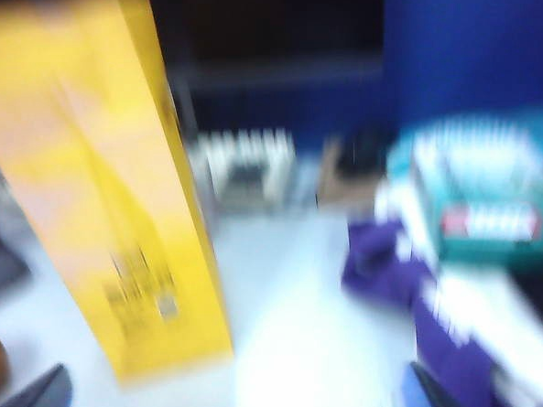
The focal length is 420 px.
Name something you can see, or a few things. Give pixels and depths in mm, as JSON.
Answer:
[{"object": "teal box", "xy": [481, 191], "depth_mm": 336}, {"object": "purple cloth", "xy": [407, 292], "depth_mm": 323}, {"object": "white tabletop", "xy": [307, 347], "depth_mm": 343}, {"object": "yellow paper bag", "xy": [106, 191], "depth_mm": 256}]

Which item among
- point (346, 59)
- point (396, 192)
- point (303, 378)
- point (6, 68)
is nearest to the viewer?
point (6, 68)

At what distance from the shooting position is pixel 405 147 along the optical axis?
53.6cm

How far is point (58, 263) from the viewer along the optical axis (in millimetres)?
271

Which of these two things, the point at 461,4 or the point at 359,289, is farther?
the point at 461,4

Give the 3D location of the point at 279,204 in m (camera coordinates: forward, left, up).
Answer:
(0.552, -0.011, -0.001)

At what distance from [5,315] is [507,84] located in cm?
67.5

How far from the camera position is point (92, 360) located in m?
0.36

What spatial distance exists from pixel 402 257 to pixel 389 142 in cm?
26.1

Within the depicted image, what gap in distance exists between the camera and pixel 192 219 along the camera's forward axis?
284 millimetres

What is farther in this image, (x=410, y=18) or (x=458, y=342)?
(x=410, y=18)

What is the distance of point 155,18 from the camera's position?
49.1 centimetres

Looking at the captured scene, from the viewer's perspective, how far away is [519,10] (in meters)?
0.53

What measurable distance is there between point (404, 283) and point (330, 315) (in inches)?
3.08

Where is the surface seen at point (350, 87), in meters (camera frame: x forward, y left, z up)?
(0.609, -0.115, 0.170)

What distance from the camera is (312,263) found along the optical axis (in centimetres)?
43.8

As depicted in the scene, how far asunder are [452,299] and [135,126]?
0.809 ft

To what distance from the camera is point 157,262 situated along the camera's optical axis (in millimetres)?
285
